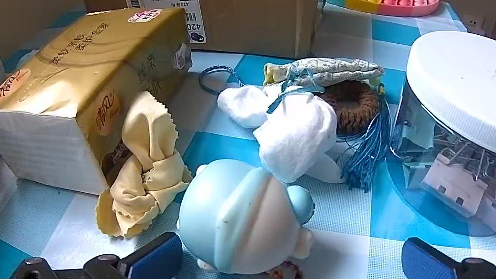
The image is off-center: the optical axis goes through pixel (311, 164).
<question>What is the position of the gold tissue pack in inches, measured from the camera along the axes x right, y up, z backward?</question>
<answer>-4.1, 1.3, -5.5</answer>
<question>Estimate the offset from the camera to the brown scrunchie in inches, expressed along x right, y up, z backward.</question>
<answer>1.6, 1.3, -8.2</answer>
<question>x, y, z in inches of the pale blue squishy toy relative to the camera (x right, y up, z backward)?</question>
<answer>-0.7, -0.8, -4.7</answer>
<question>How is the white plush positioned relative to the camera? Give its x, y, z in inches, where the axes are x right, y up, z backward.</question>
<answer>0.0, 0.5, -6.2</answer>
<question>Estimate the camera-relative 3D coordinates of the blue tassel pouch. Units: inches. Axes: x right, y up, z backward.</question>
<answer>0.8, 2.2, -8.2</answer>
